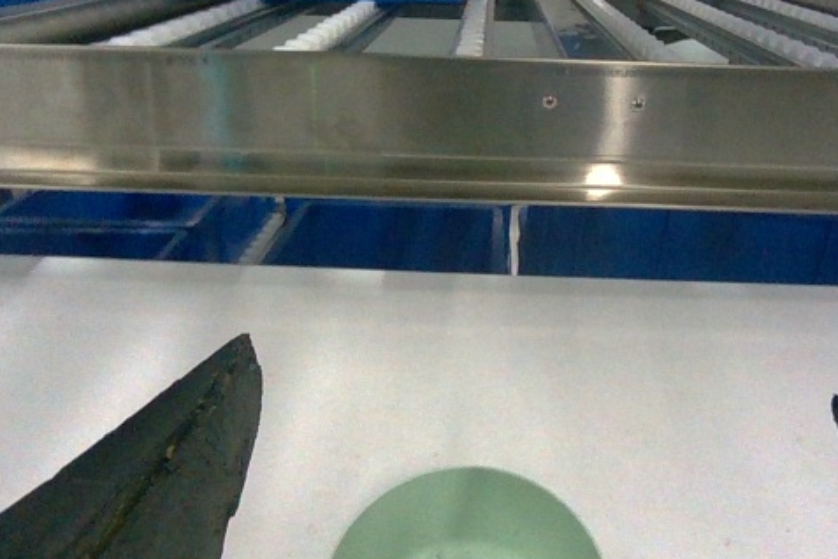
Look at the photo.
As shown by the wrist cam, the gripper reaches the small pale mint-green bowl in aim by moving down.
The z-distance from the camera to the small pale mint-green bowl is 35.1 centimeters.
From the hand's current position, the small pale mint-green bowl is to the left.
